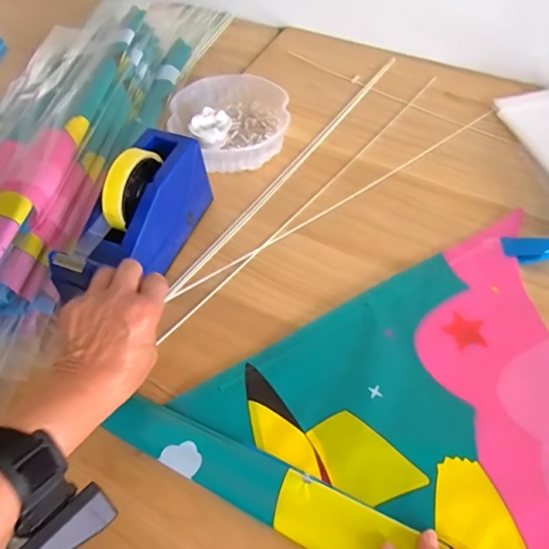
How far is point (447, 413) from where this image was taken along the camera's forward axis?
44.3cm

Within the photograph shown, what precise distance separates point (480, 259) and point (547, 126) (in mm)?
259

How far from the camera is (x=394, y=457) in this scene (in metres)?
0.423

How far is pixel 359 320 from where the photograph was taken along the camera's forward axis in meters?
0.494

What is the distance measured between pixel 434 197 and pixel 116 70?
1.462ft

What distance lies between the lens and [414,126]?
0.678 metres

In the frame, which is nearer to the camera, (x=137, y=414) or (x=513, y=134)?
(x=137, y=414)

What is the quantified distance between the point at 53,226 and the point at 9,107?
1.010 feet

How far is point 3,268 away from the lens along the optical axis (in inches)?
18.36

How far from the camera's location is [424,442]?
0.430m

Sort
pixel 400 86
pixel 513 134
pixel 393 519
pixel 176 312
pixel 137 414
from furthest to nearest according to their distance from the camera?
pixel 400 86, pixel 513 134, pixel 176 312, pixel 137 414, pixel 393 519

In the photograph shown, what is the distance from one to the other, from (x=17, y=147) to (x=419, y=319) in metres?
0.506

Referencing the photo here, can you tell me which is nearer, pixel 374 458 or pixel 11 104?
pixel 374 458

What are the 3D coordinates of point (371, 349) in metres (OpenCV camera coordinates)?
(0.093, 0.071, 0.477)

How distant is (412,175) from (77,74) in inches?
18.01

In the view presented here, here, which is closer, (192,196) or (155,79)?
(192,196)

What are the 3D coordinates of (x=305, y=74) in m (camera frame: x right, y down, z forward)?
(0.047, -0.300, 0.749)

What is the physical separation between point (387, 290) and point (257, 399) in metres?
0.174

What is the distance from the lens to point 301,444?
16.95 inches

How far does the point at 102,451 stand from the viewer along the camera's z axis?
0.422m

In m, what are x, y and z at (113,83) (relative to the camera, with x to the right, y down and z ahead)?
(-0.212, -0.251, 0.658)

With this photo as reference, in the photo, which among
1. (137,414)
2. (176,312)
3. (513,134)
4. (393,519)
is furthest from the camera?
(513,134)

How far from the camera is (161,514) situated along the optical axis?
1.336ft
